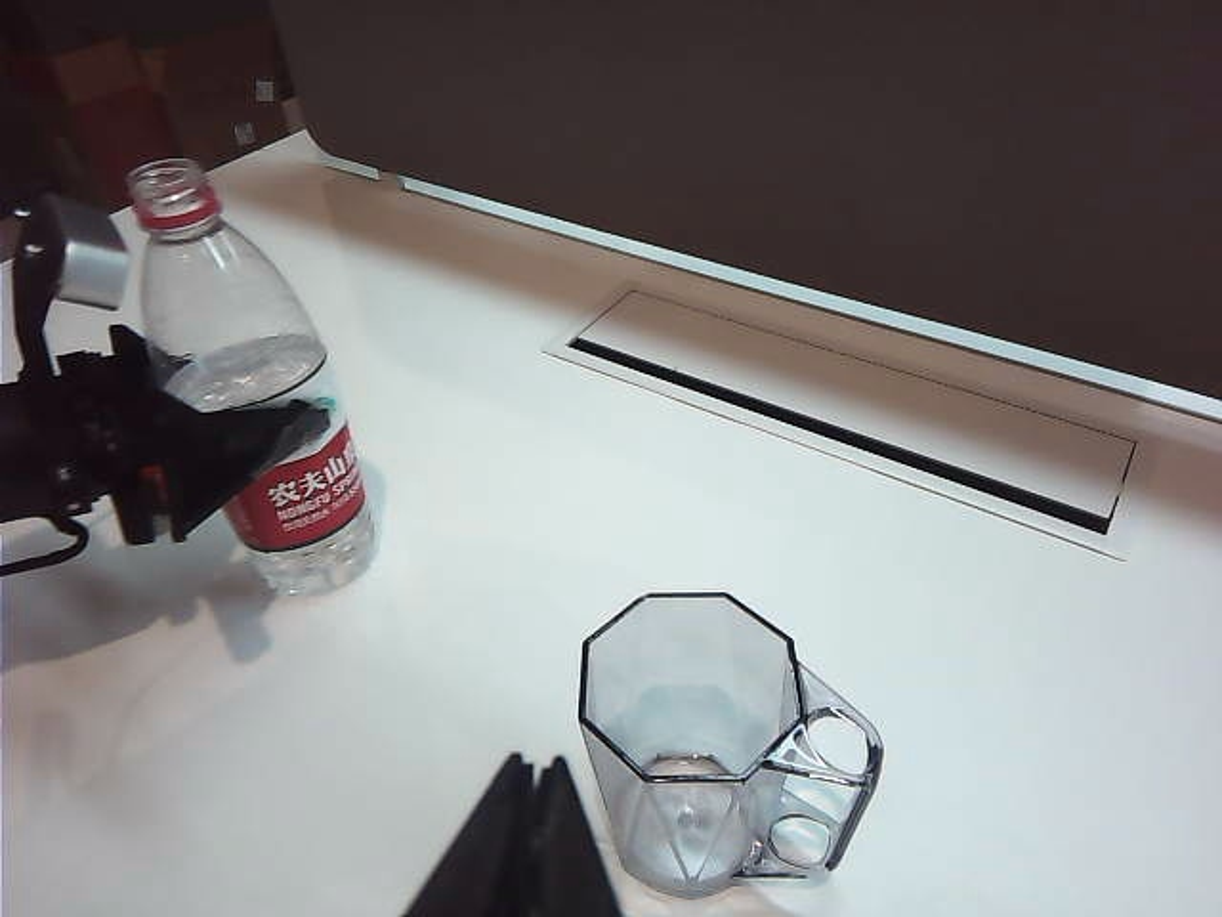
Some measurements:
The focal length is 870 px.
**In image pixels, stepping by dx = x of the bottle seen at (x=231, y=335) minus x of the mug moves you which way, left or right?**
left

**If this camera image were flipped horizontally twice, which side of the bottle seen at (x=231, y=335) would the mug be on: right or left?**
right

**Scanning upward from the bottom edge of the image, which of the mug or the bottle seen at (x=231, y=335) do you hit last?**
the bottle

